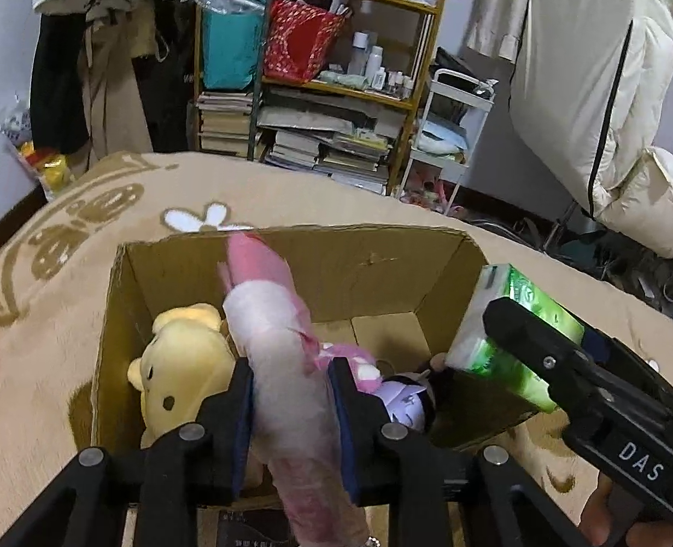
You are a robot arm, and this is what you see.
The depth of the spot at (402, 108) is 91.6 cm.
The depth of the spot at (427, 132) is 95.4 cm.
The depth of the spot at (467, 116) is 109.2 cm.
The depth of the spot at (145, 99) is 83.9 cm.
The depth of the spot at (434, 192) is 122.1 cm.
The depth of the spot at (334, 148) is 107.5 cm.
